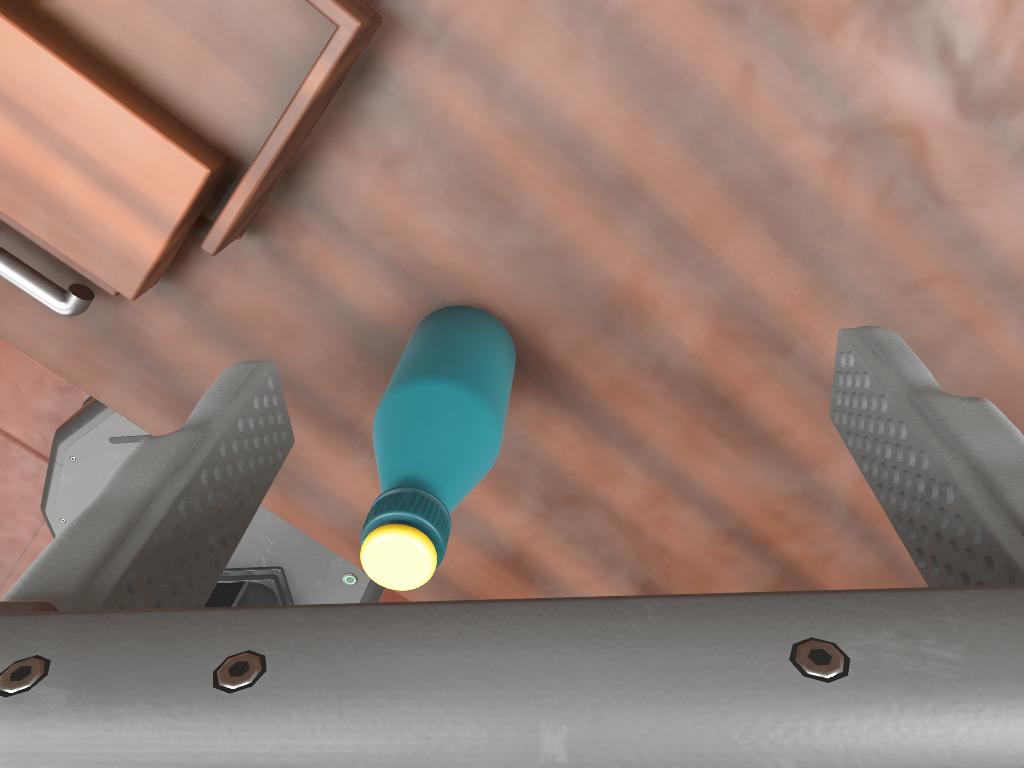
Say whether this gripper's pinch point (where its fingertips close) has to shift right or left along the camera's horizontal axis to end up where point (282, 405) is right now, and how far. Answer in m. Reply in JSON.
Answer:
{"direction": "left", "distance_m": 0.056}

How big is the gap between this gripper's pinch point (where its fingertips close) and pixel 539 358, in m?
0.255

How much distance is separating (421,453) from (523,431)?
142mm

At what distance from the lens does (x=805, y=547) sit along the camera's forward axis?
45.9cm

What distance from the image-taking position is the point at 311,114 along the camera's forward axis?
347mm

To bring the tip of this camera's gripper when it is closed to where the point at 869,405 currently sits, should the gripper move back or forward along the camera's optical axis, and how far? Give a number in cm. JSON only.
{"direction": "back", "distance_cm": 2.7}

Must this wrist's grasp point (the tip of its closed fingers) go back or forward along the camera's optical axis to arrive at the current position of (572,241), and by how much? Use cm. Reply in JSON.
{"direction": "forward", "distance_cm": 22.4}

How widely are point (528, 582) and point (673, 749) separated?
1.430 feet

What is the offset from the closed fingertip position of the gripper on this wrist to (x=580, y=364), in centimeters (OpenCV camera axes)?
(2.8, -1.1, 25.4)

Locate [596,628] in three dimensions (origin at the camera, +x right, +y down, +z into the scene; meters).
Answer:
(0.008, 0.022, 0.073)

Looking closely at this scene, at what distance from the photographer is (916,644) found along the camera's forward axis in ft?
0.223

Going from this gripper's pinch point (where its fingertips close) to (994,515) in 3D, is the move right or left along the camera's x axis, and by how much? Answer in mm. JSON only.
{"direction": "right", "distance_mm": 53}

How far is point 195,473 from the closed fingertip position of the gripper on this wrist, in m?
0.070

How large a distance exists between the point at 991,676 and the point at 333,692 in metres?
0.054

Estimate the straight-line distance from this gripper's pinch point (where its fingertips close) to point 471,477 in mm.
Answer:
159

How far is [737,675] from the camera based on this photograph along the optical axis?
67 millimetres

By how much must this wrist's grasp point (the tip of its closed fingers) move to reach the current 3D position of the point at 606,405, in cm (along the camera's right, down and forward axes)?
(4.2, 1.1, 26.4)

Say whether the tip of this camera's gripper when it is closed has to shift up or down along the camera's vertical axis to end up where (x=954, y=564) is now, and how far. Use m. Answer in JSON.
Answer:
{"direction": "down", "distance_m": 0.024}

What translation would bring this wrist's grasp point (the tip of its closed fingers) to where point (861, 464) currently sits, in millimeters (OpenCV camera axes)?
(54, 14, -21)

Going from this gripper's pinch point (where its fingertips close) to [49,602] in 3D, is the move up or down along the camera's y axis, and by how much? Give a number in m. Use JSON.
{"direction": "down", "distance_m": 0.027}
